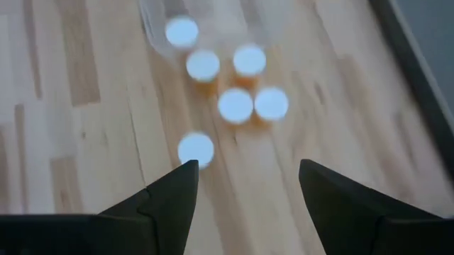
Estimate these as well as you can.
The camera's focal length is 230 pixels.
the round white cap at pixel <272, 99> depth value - 301 millimetres.
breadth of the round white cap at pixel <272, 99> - 44 millimetres.
